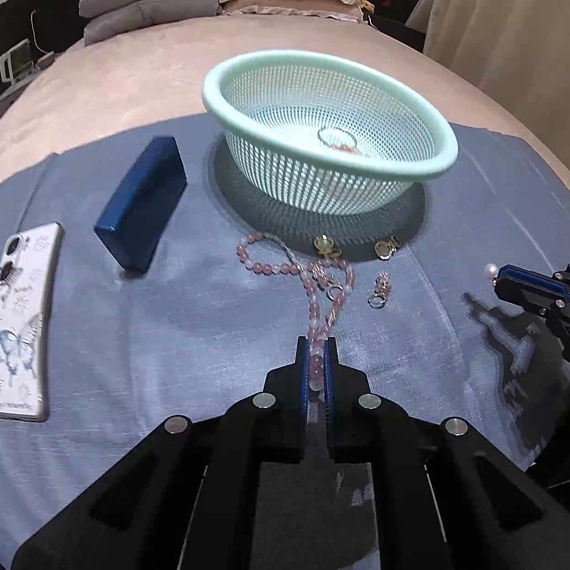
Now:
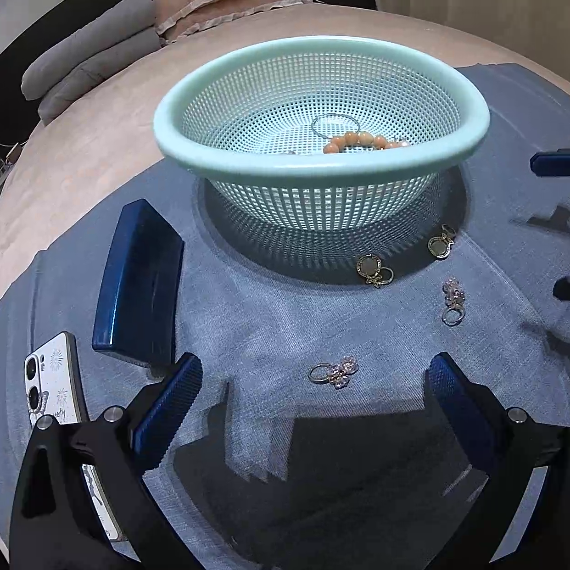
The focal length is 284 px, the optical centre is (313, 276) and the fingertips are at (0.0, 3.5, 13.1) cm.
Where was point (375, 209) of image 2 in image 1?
[342, 201]
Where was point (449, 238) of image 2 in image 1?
[394, 247]
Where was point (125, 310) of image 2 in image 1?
[132, 211]
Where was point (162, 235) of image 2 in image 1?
[174, 171]
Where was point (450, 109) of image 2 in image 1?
[429, 150]
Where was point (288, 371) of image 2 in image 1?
[235, 299]
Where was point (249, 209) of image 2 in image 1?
[249, 171]
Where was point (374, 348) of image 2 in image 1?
[306, 303]
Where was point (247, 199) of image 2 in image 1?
[252, 160]
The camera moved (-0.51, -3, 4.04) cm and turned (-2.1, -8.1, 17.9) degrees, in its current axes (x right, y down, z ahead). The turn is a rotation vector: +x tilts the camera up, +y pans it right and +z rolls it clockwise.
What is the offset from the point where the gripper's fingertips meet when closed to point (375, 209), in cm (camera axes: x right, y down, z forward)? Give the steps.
Same point in image 1: (342, 201)
Lens distortion: small
With the camera's turn undone = (342, 201) rotated by (2.1, 8.1, -17.9) degrees = (356, 177)
Shift in y = 177 - 209 = -32 px
Pixels from centre = 177 - 276 = -99 px
Depth = (focal length · move down - pixels from centre · move ahead) / shift = (284 · (-3) - (-99) · 4.04) / (-32) = (-852 - (-399.96)) / (-32) = -452.04 / (-32) = 14.1 cm
Right of the camera ≈ 3.2 cm
Down from the camera ≈ -3.5 cm
Offset = (right, down, depth) - fingertips = (3.2, -3.5, 14.1) - (0.0, 3.5, 13.1) = (3.2, -7.0, 1.0) cm
Would the fingertips close on that exact spot? no
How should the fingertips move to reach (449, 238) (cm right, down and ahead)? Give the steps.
Same point in image 1: (394, 247)
Lens distortion: significant, but it mostly cancels in the depth
With the camera's turn undone = (394, 247) rotated by (2.1, 8.1, -17.9) degrees = (424, 204)
Shift in y = 204 - 238 = -34 px
Pixels from centre = 204 - 276 = -72 px
Depth = (focal length · move down - pixels from centre · move ahead) / shift = (284 · (-3) - (-72) · 4.04) / (-34) = (-852 - (-290.88)) / (-34) = -561.12 / (-34) = 16.5 cm
Right of the camera ≈ 8.7 cm
Down from the camera ≈ -2.4 cm
Offset = (right, down, depth) - fingertips = (8.7, -2.4, 16.5) - (0.0, 3.5, 13.1) = (8.7, -5.9, 3.4) cm
Would the fingertips close on that exact spot? no
